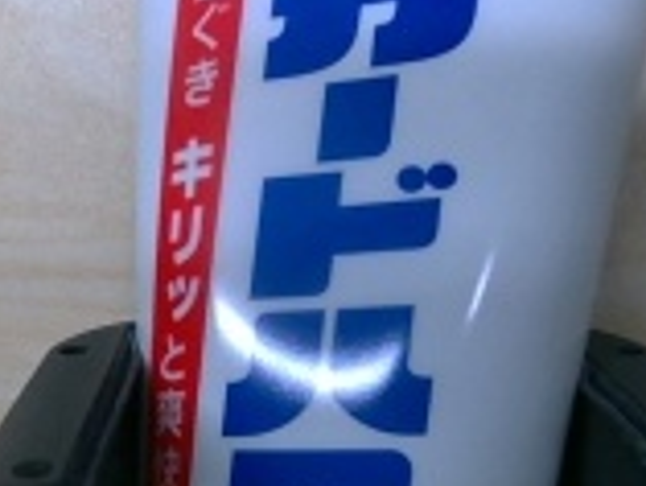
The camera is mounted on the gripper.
Give a pixel on the tube, and its distance along the optical axis in centimeters. -> 380,216, 7 centimetres
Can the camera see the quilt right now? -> No
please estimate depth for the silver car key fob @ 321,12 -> I can't tell, because I don't see any silver car key fob.
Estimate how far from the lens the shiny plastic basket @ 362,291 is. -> I don't see the shiny plastic basket anywhere in the frame.
